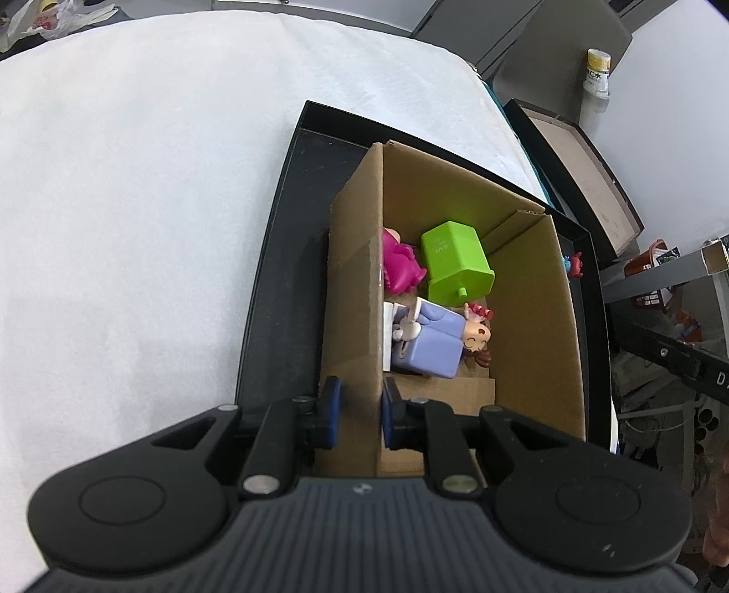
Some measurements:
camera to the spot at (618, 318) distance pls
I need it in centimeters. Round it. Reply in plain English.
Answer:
The distance from the camera to the spot at (618, 318) is 75 centimeters.
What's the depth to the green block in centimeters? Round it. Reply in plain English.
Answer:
The picture puts the green block at a depth of 24 centimeters.
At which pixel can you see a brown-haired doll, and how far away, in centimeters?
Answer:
(476, 340), 25 centimeters
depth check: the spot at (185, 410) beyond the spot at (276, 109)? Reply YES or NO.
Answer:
NO.
